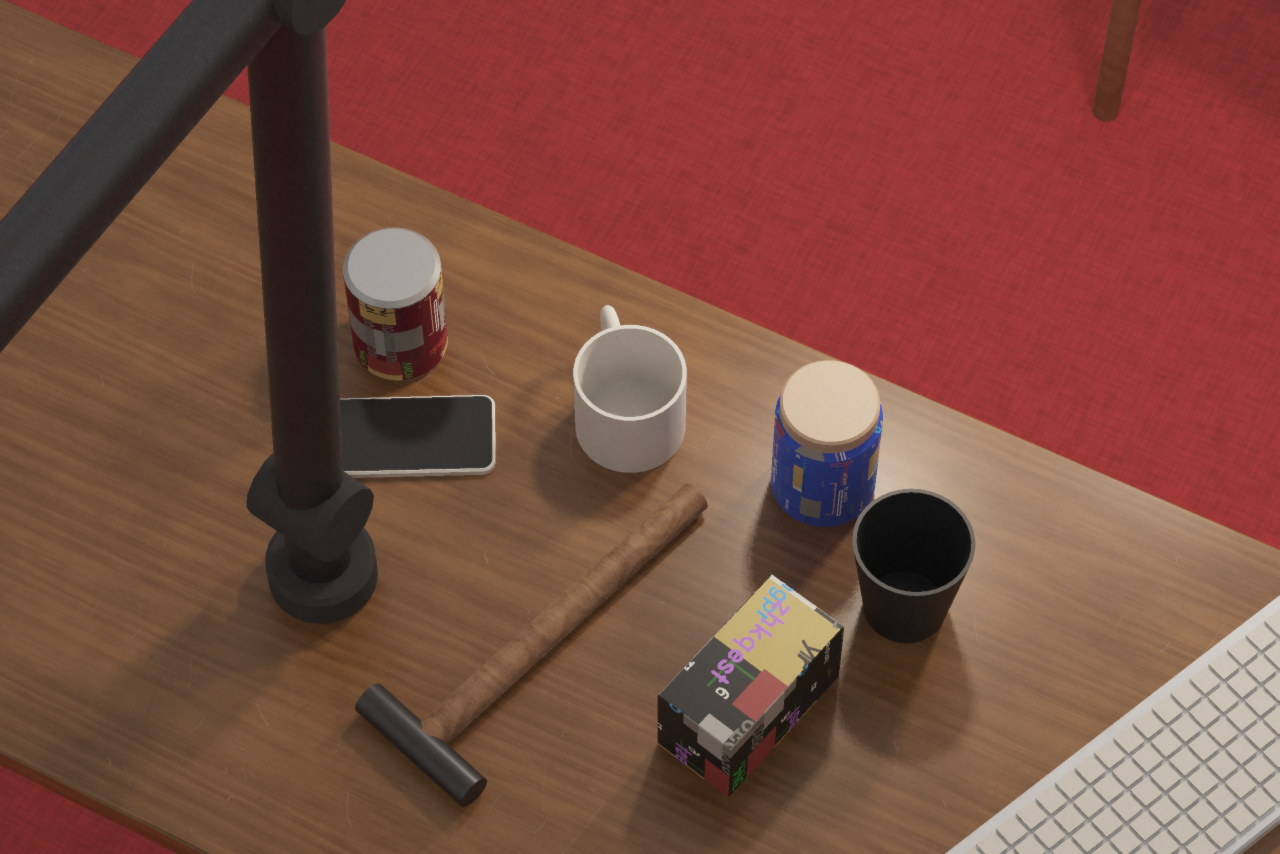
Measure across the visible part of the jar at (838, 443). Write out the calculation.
Actual span ~ 7.8 cm
Edges: (773, 439), (879, 447)
Span in the image = sqrt((879 - 773)**2 + (447 - 439)**2) = 106 px
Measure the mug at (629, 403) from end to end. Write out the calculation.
Actual span ~ 11.2 cm
Edges: (628, 472), (631, 325)
Span in the image = sqrt((631 - 628)**2 + (472 - 325)**2) = 147 px
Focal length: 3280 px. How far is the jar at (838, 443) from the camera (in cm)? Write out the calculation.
Depth = focal length * actual span / span in the image = 3280 * 7.8 / 106 = 241.4 cm
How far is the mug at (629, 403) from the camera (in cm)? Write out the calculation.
Depth = focal length * actual span / span in the image = 3280 * 11.2 / 147 = 249.9 cm
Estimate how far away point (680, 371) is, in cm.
248.1
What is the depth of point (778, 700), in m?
2.321
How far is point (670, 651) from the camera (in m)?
2.426
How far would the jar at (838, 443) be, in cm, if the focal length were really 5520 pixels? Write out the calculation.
Depth = focal length * actual span / span in the image = 5520 * 7.8 / 106 = 406.2 cm
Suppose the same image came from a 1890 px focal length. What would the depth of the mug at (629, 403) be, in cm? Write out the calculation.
Depth = focal length * actual span / span in the image = 1890 * 11.2 / 147 = 144.0 cm
